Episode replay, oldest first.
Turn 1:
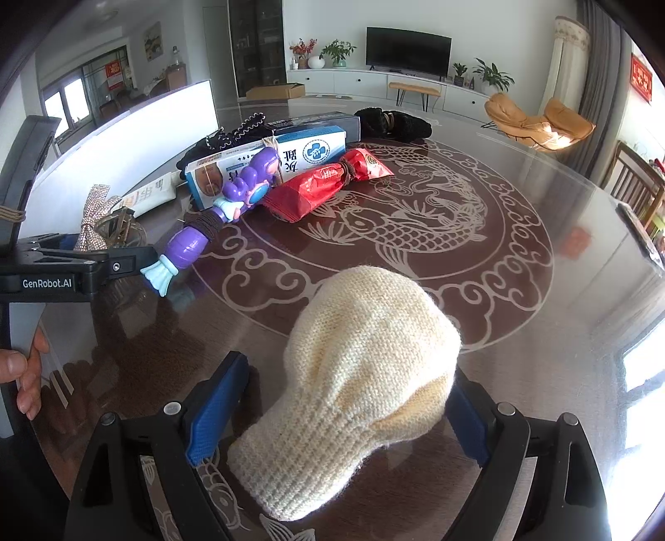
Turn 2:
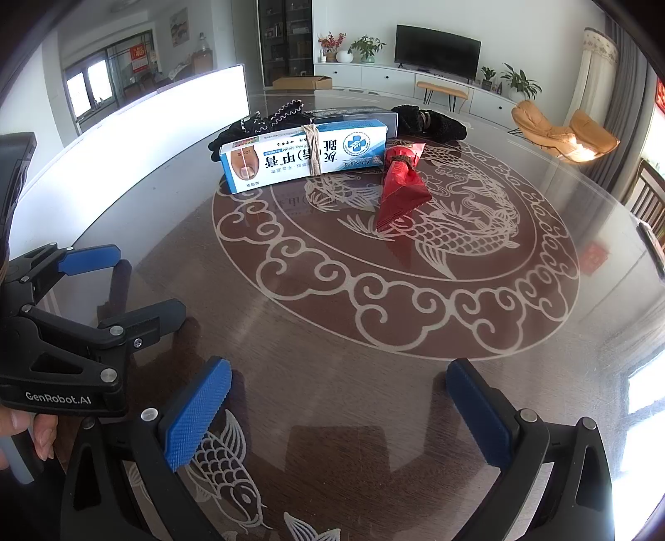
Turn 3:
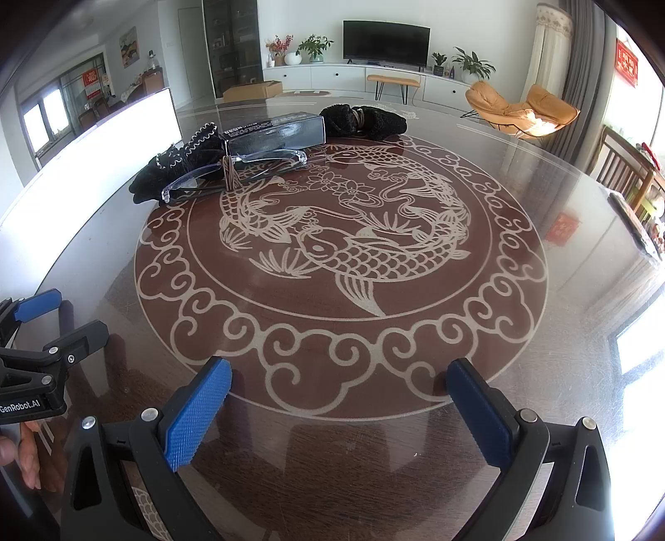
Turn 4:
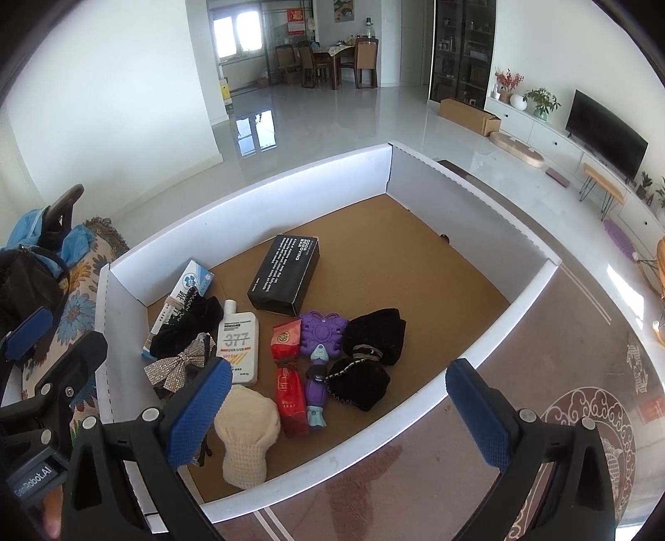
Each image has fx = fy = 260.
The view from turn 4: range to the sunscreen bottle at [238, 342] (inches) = 10
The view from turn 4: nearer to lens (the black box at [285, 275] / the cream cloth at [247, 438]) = cream cloth
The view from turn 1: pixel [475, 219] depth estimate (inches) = 7
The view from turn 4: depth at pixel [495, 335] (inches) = 7
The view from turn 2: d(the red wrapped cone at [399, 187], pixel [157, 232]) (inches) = 8
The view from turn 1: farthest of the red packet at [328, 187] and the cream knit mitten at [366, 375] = red packet
